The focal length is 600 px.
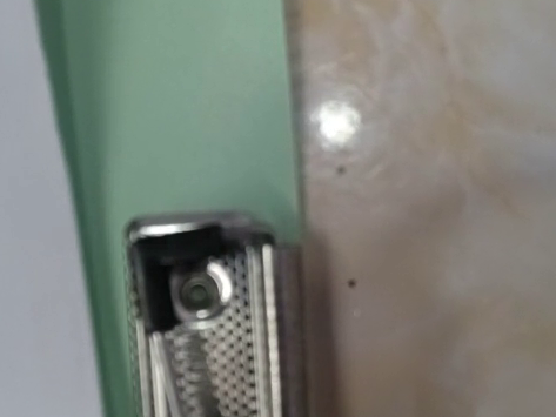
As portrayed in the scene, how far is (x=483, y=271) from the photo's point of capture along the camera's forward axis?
10.3cm

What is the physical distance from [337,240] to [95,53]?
0.195 feet

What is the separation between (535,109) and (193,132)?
0.063m

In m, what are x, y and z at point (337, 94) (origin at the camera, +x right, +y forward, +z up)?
(0.011, 0.108, 0.021)

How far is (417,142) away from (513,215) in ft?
0.070

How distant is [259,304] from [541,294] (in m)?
0.050

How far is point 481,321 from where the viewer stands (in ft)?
0.336

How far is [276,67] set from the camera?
0.109 m

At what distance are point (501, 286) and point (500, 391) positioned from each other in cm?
1.9

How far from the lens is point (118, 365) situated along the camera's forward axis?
0.352ft

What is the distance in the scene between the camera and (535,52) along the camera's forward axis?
0.342ft

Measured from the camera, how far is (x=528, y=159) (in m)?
0.103

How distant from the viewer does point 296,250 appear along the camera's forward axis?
3.94 inches

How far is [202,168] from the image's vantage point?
10.9 centimetres

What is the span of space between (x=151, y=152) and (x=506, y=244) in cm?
6.7

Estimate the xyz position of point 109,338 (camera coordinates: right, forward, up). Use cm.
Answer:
(-3.1, 10.8, -2.5)

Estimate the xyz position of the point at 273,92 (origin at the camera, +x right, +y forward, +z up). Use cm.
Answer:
(-0.1, 10.9, 2.1)

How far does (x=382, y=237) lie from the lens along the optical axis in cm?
10.5
